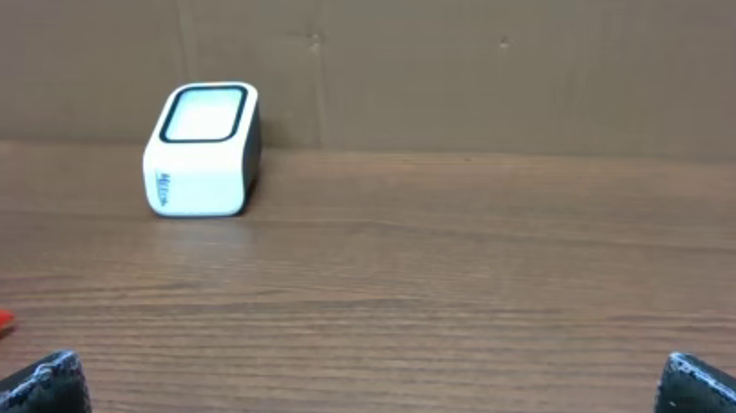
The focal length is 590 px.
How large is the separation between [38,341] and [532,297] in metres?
0.34

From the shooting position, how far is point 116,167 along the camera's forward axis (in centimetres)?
64.8

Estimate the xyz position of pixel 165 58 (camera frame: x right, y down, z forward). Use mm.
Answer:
(-229, -168, 657)

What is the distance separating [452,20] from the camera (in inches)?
22.91

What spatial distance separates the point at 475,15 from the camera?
575 mm

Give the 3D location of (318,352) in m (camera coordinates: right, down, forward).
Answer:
(-0.032, 0.092, 0.380)

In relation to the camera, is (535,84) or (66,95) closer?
(535,84)

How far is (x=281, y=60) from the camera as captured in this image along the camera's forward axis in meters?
0.63

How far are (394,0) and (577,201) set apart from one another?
0.27 m

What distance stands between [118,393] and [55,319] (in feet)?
0.34

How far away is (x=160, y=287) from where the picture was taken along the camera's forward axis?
44.9 centimetres

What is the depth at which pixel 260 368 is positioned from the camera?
0.37 meters

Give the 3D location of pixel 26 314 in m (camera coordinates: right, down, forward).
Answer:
(-0.245, 0.077, 0.424)

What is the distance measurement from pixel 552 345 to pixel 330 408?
14.4 centimetres

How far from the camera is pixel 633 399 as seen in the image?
33.4 cm

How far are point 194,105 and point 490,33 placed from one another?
301mm

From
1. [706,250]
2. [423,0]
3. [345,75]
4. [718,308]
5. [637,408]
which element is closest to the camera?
[637,408]

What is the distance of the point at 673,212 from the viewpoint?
512 millimetres

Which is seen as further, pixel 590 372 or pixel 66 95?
pixel 66 95

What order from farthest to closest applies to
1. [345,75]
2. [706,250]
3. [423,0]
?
[345,75] > [423,0] > [706,250]

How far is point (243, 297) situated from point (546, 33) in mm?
383

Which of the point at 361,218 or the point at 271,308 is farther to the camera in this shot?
the point at 361,218

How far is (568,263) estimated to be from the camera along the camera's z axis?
1.487ft
